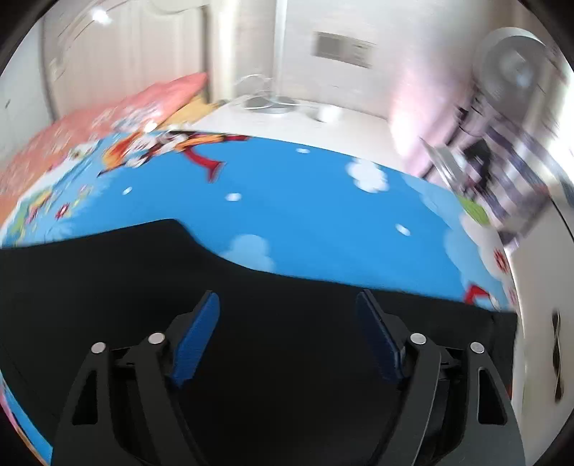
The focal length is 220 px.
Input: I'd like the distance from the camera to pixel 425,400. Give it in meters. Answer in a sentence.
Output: The range from the camera to pixel 425,400 is 0.041 meters.
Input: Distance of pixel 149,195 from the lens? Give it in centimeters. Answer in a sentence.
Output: Measured from the camera, pixel 149,195 is 24.3 centimeters away.
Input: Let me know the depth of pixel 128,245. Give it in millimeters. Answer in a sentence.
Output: The estimated depth of pixel 128,245 from the camera is 164 millimeters.
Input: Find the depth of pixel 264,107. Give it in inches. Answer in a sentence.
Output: Pixel 264,107 appears at a camera distance of 19.9 inches.
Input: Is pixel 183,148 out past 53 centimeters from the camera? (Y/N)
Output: N
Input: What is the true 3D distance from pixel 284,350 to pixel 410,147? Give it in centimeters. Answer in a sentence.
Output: Pixel 410,147 lies at a distance from pixel 284,350 of about 76.4 centimeters.
